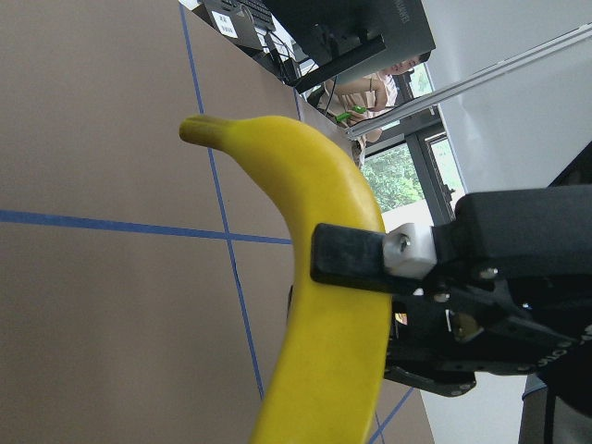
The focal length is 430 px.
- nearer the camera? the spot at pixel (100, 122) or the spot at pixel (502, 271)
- The spot at pixel (502, 271)
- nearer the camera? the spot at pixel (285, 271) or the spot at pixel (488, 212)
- The spot at pixel (488, 212)
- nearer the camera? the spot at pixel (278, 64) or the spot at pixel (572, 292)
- The spot at pixel (572, 292)
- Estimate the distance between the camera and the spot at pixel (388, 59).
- 127.6 centimeters
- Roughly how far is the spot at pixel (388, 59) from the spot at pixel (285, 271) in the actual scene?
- 83.7 centimeters
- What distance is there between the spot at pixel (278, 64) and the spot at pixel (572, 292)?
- 117.3 centimeters
